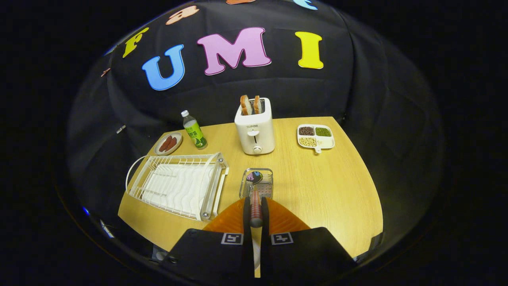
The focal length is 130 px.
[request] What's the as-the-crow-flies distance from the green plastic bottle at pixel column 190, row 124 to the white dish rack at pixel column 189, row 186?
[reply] 10.4 inches
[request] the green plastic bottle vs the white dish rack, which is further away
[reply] The green plastic bottle
